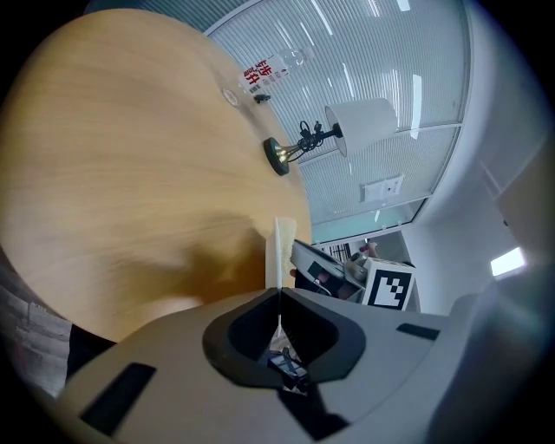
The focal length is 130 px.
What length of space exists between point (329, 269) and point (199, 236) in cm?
16.9

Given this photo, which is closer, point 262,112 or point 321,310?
point 321,310

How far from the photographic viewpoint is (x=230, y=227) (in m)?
0.18

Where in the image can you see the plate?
(276, 247)

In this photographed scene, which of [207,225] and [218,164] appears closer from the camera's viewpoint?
[207,225]

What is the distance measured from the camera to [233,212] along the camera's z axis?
0.636ft

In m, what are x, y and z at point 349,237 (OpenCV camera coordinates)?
(1.435, 0.273, 2.387)

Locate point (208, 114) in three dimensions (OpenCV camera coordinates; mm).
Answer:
(-123, -195, 179)

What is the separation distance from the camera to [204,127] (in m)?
0.17

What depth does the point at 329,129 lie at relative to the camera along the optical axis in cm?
79.1

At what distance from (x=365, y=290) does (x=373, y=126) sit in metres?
0.37

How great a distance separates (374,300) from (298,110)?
1.01 metres

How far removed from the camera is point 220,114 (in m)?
0.21

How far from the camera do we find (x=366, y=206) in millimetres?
1520

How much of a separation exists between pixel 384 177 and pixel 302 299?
1.59 meters

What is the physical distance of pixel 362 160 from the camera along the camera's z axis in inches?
38.59

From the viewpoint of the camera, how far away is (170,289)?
92 mm

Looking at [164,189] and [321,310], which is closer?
[321,310]
